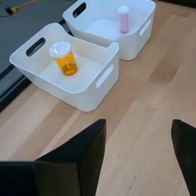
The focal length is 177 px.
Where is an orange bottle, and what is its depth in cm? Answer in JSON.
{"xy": [64, 57], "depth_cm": 36.1}
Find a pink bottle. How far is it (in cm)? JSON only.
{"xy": [123, 19], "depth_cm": 44.9}
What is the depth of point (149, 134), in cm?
32.5
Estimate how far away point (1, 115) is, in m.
0.376
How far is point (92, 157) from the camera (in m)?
0.078
